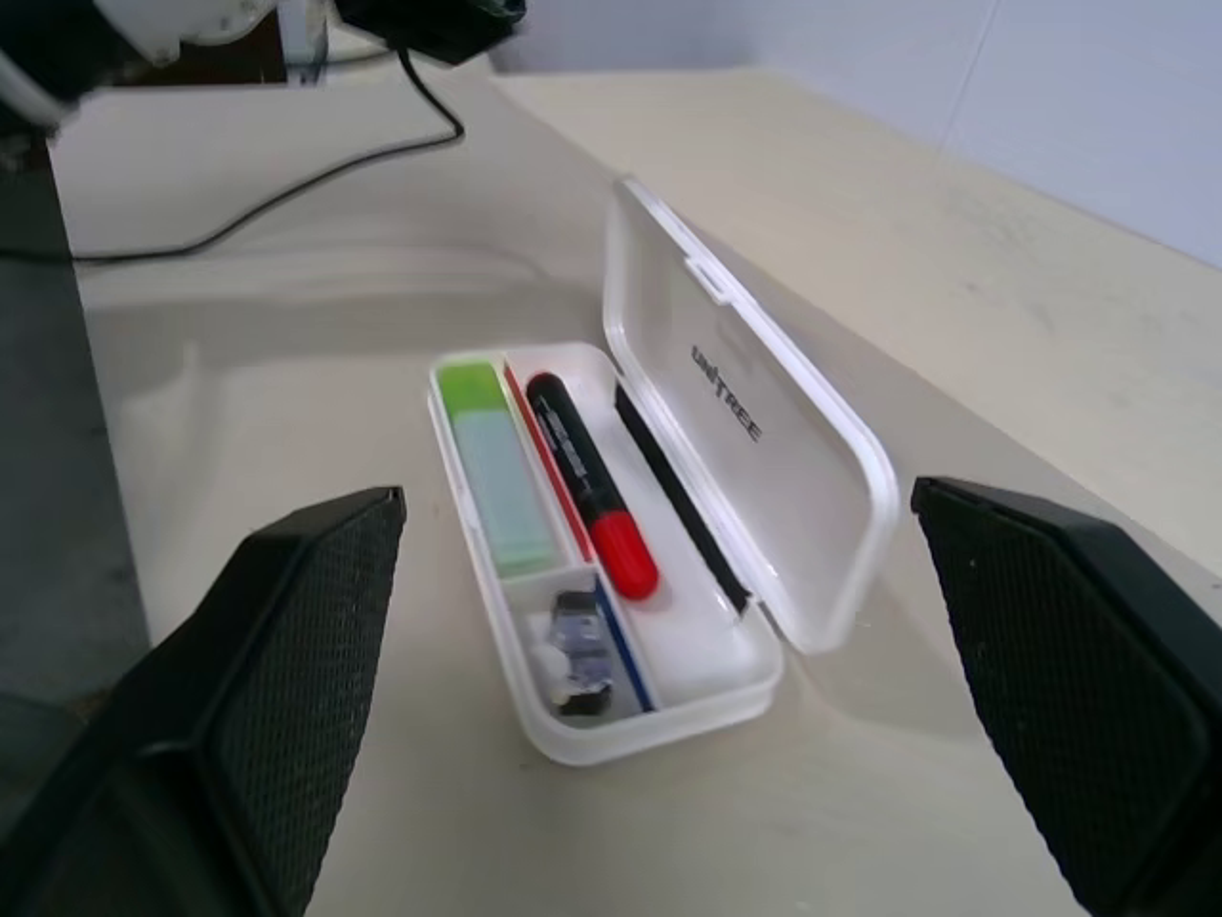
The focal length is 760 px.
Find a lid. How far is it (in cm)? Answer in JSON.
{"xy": [718, 354], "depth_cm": 27.2}
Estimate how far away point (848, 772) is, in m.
0.218
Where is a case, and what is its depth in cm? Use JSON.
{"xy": [753, 449], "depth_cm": 26.1}
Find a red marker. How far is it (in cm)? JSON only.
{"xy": [617, 539], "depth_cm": 26.7}
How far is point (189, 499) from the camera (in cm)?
27.1
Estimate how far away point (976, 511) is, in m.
0.087
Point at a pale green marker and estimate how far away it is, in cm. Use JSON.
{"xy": [520, 539], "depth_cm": 27.1}
